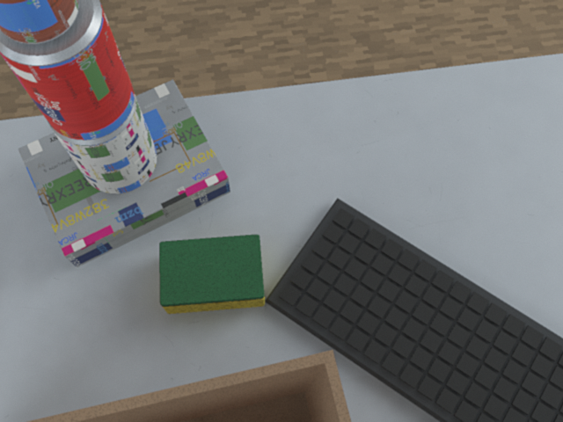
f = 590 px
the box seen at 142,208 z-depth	574 millimeters.
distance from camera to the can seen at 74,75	395 millimeters.
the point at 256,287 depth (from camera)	548 millimeters.
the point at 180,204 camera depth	587 millimeters.
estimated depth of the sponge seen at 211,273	552 millimeters.
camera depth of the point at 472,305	569 millimeters.
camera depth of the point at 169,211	588 millimeters.
